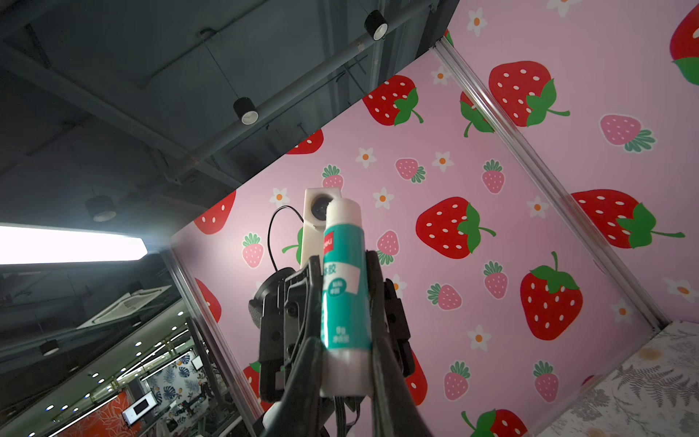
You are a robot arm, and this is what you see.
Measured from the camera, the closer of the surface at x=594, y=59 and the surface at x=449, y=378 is the surface at x=594, y=59.
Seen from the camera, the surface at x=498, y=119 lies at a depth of 713 mm.
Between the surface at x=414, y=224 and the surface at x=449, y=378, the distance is 392 mm.
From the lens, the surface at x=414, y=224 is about 704 mm away.
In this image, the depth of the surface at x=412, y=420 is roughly 56 mm.
